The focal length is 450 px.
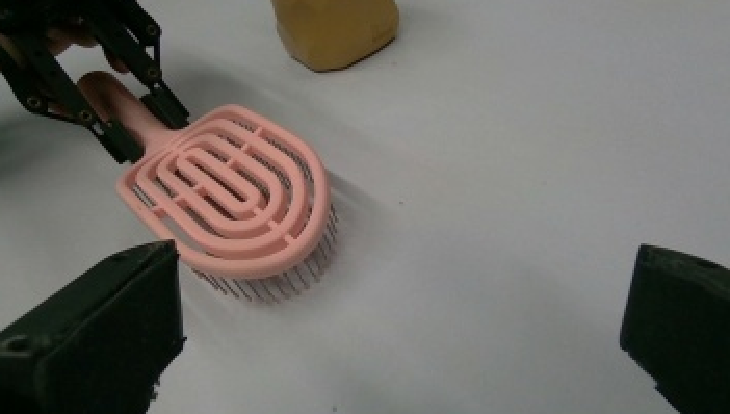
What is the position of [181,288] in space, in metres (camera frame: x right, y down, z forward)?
(-0.084, 0.037, 0.203)

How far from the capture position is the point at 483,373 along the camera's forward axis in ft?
0.500

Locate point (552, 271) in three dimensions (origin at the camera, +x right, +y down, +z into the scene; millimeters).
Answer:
(72, 25, 174)

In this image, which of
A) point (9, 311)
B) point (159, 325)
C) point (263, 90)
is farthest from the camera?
point (263, 90)

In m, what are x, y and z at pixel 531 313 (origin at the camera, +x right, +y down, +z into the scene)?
(0.060, 0.039, 0.164)

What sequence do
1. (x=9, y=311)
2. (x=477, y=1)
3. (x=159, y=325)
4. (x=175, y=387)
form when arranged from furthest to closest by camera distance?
1. (x=477, y=1)
2. (x=9, y=311)
3. (x=175, y=387)
4. (x=159, y=325)

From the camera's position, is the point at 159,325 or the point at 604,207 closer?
the point at 159,325

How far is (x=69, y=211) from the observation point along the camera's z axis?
25.9cm

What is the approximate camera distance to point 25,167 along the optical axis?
30.4cm

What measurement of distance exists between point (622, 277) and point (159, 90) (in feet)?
0.803

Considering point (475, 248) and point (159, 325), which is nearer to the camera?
point (159, 325)

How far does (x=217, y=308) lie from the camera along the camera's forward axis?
0.628 feet

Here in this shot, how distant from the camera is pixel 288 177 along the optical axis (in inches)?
7.65

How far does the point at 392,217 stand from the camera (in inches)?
8.22

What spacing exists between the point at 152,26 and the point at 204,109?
71mm

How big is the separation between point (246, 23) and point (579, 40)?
0.266m

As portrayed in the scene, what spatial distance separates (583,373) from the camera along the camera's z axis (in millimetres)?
146

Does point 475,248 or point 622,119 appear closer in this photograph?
point 475,248

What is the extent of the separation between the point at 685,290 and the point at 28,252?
29.0 cm

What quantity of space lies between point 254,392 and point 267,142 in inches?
4.29

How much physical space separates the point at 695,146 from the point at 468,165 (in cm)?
9.8

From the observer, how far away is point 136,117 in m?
0.259

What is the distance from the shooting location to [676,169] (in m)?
0.197
